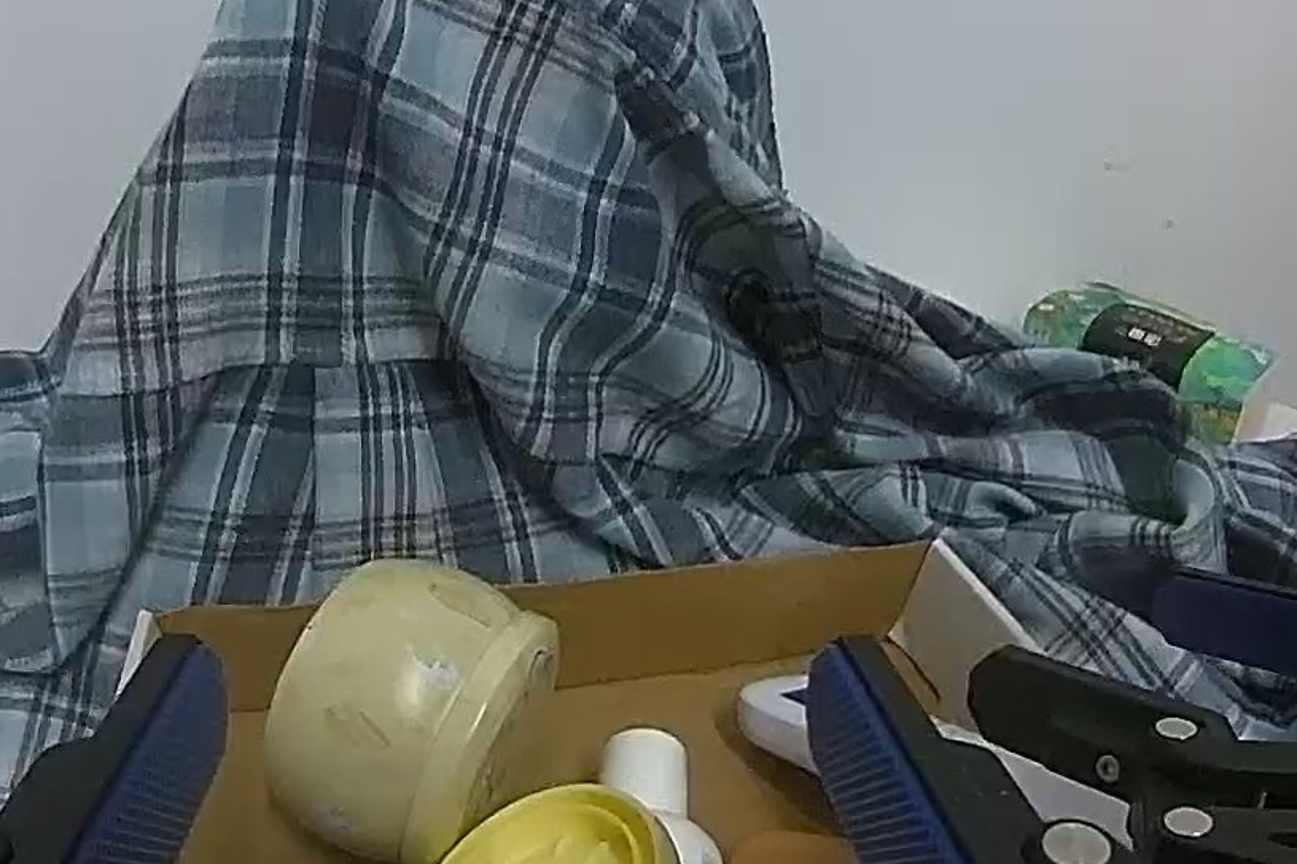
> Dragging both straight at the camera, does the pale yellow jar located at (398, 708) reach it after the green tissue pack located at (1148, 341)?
no
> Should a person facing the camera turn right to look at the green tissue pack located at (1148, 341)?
no
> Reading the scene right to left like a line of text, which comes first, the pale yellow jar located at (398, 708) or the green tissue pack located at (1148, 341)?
the green tissue pack
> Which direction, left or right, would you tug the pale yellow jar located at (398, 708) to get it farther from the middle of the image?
left
